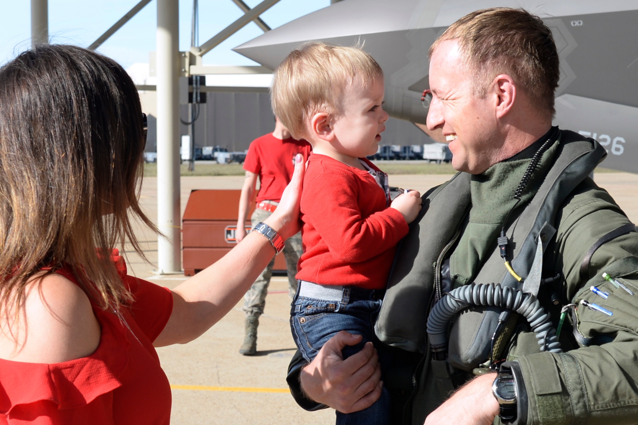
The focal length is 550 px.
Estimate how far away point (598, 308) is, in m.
1.34
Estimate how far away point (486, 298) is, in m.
1.42
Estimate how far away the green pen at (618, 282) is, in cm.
133.4
